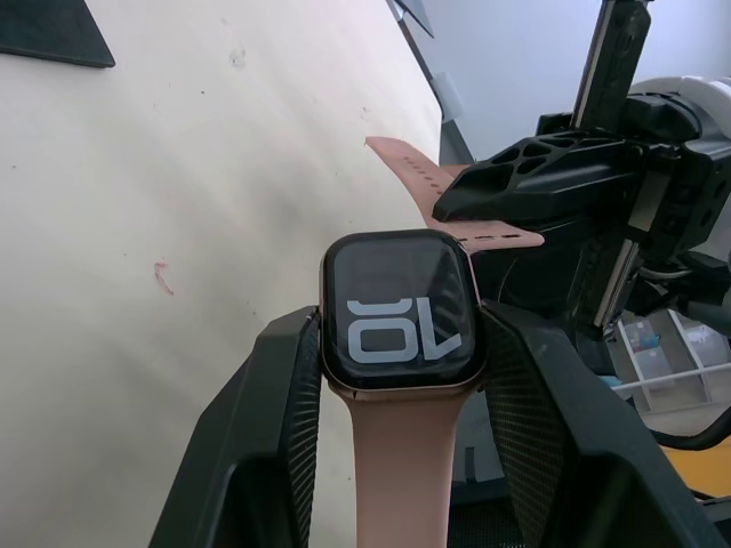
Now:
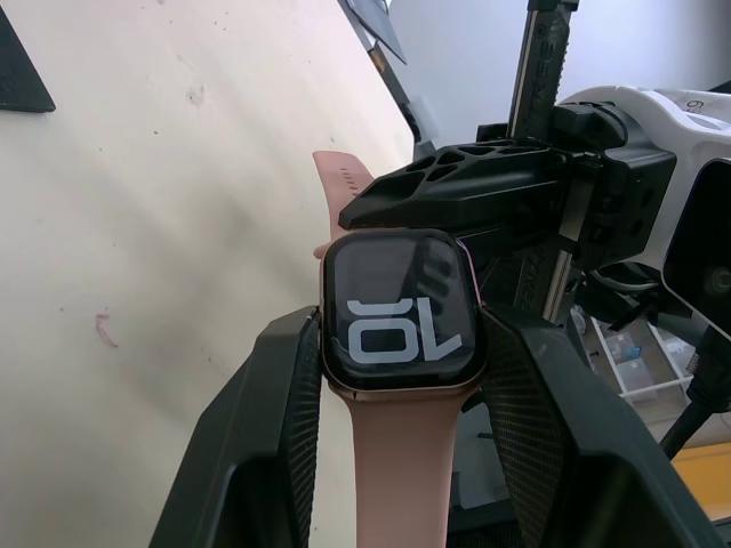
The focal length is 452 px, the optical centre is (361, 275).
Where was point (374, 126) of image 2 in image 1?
[404, 98]
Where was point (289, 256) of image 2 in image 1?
[325, 221]
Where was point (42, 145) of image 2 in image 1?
[103, 99]
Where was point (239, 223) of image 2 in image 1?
[279, 186]
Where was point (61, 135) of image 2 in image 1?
[119, 90]
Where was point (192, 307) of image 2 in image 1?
[238, 263]
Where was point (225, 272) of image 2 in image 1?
[267, 232]
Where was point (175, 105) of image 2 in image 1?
[220, 67]
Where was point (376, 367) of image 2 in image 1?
moved
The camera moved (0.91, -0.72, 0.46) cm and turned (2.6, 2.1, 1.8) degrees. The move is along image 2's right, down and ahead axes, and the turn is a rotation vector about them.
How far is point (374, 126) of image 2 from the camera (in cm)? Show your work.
Match in image 1: (404, 98)
Lens distortion: small
Without the rotation = (404, 98) rotated by (-2.6, -2.1, -1.8) degrees = (382, 121)
Disparity in x = 382 - 374 = 8 px, too small to triangulate
Estimated depth: about 48.7 cm
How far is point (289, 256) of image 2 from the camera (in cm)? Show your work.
Match in image 1: (325, 221)
Lens distortion: small
Without the rotation = (325, 221) rotated by (-2.6, -2.1, -1.8) degrees = (307, 243)
Disparity in x = 307 - 289 = 18 px
Pixels from centre = 307 - 361 = -54 px
Depth = (focal length * move right - pixels from centre * move ahead) / disparity = (452 * 0.91 - (-54) * 0.46) / 18 = (411.32 - (-24.84)) / 18 = 436.16 / 18 = 24.2 cm
